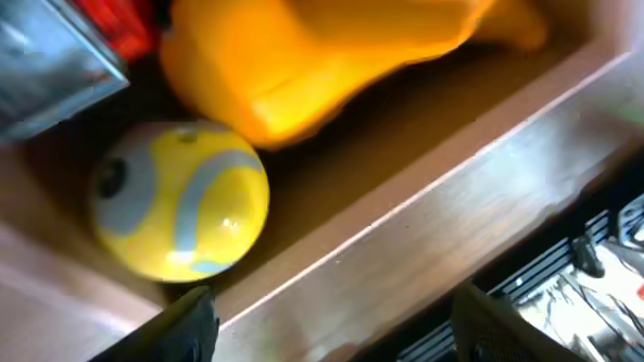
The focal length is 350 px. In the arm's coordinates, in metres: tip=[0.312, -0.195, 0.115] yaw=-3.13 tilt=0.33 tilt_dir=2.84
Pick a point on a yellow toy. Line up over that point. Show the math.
Yellow toy: pixel (180, 190)
Where the gripper would land: (266, 124)
Gap right in the picture ≈ -0.036 m
Gap up in the picture ≈ 0.024 m, ignoring height (the point only appears below the landing spot because of the viewpoint)
Picture right, in the arm's axes = (cos(yaw), sin(yaw)) = (cos(-3.13), sin(-3.13)) = (-1.000, -0.012)
Picture up, in the arm's axes = (-sin(yaw), cos(yaw)) = (0.012, -1.000)
Move = gap right × picture right + gap up × picture up = -0.036 × (-1.000, -0.012) + 0.024 × (0.012, -1.000) = (0.036, -0.024) m
Target = tip + move = (0.312, -0.195) + (0.036, -0.024) = (0.348, -0.219) m
Length of the move = √(0.036² + (-0.024)²) = 0.043 m
Lined up before the move (within 0.02 m)? 0.043 ≥ 0.02, so no
